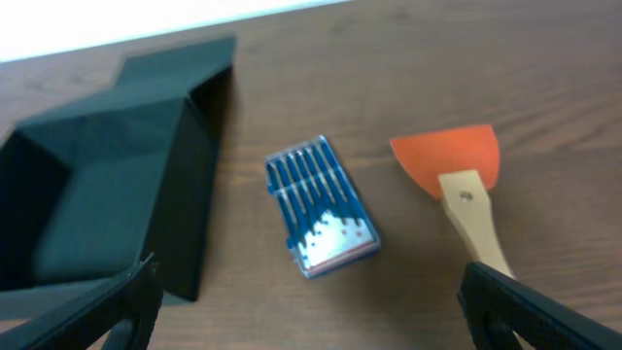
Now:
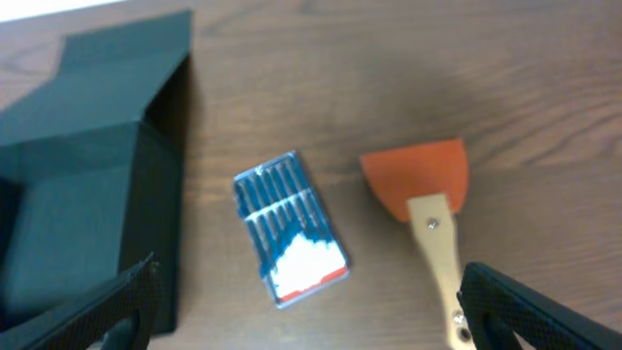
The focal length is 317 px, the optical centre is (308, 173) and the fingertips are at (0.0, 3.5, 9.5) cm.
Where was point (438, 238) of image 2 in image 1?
[472, 210]
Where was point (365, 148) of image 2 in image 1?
[394, 135]
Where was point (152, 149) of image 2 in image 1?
[193, 124]
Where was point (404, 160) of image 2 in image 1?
[434, 142]
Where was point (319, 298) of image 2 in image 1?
[348, 271]
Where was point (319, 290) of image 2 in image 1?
[348, 262]
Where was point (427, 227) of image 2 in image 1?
[460, 200]
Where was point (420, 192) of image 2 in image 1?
[451, 168]
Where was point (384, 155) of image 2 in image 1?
[413, 138]
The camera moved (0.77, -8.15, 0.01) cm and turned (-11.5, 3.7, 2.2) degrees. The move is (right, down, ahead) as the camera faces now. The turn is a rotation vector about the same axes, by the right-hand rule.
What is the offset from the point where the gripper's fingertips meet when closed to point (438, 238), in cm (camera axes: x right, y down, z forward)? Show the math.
In image 1: (472, 210)
Lens distortion: small
Corrected for the turn = (472, 210) rotated by (11.5, -3.7, -2.2) degrees = (447, 140)
Shift in y = 140 − 238 = -98 px
Pixels from centre = 140 − 173 = -33 px
Depth = (focal length × move down − pixels from centre × move ahead) / shift = (317 × (-8.15) − (-33) × 0.01) / (-98) = (-2583.55 − (-0.33)) / (-98) = -2583.22 / (-98) = 26.4 cm
Right of the camera = (x − centre x) × depth / focal length = (438 − 308) × 26.4 / 317 = 10.8 cm
Down from the camera = (y − centre y) × depth / focal length = (238 − 173) × 26.4 / 317 = 5.4 cm
From the fingertips = (right, down, depth) − fingertips = (10.8, 5.4, 26.4) − (0.0, 3.5, 9.5) = (10.8, 1.9, 16.9) cm
Between the fingers? no
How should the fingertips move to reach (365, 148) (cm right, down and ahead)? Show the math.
In image 1: (394, 135)
Lens distortion: small
Corrected for the turn = (394, 135) rotated by (11.5, -3.7, -2.2) degrees = (373, 66)
Shift in y = 66 − 148 = -82 px
Pixels from centre = 66 − 173 = -107 px
Depth = (focal length × move down − pixels from centre × move ahead) / shift = (317 × (-8.15) − (-107) × 0.01) / (-82) = (-2583.55 − (-1.07)) / (-82) = -2582.48 / (-82) = 31.5 cm
Right of the camera = (x − centre x) × depth / focal length = (365 − 308) × 31.5 / 317 = 5.7 cm
Down from the camera = (y − centre y) × depth / focal length = (148 − 173) × 31.5 / 317 = -2.5 cm
From the fingertips = (right, down, depth) − fingertips = (5.7, -2.5, 31.5) − (0.0, 3.5, 9.5) = (5.7, -6.0, 22.0) cm
Between the fingers? no
